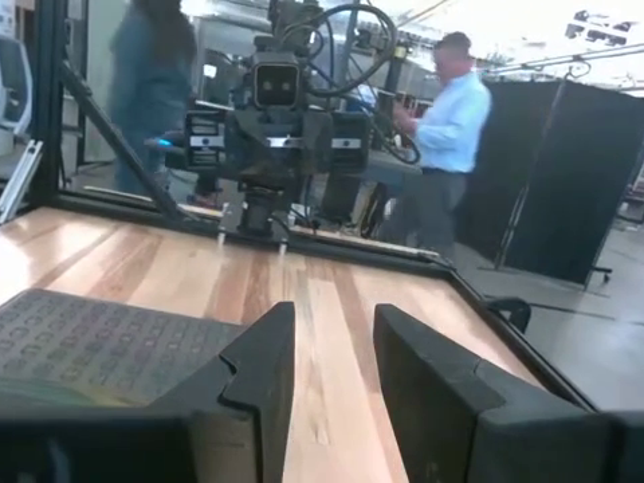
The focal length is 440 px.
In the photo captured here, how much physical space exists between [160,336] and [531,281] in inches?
161.96

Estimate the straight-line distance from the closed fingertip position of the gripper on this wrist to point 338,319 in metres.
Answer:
0.460

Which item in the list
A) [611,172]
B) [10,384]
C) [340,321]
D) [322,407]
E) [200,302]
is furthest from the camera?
[611,172]

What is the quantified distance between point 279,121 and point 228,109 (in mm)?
52

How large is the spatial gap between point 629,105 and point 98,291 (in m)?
4.362

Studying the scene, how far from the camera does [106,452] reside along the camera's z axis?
0.035m

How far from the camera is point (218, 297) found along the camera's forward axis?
0.544 metres

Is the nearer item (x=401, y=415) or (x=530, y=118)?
(x=401, y=415)

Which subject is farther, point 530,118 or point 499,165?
point 499,165

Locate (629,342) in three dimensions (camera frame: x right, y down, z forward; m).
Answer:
(2.111, 0.697, 3.100)

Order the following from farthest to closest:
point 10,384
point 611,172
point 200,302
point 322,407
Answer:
1. point 611,172
2. point 200,302
3. point 322,407
4. point 10,384

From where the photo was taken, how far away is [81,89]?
66.4 centimetres

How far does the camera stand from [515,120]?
403.6cm

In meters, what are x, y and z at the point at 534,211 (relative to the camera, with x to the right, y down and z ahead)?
(1.839, -0.261, 3.892)

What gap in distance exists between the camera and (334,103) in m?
0.473

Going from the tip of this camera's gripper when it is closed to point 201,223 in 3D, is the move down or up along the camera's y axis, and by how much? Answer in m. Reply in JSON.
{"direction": "up", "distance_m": 0.050}

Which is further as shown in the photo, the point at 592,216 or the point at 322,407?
the point at 592,216

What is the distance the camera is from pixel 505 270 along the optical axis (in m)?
4.056

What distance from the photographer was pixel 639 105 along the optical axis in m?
3.668

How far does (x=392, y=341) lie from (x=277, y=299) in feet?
1.615

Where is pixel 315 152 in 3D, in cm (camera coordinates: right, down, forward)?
(-0.6, -8.3, 41.0)

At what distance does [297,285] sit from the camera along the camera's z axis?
640mm

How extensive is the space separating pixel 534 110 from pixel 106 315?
420.2cm

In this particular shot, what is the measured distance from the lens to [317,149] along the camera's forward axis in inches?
16.40

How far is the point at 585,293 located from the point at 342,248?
12.749 ft

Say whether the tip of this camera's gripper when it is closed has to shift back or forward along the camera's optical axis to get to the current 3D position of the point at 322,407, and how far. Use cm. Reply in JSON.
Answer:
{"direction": "forward", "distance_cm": 28.1}

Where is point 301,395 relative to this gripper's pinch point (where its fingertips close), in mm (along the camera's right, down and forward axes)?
(-23, 122, 290)
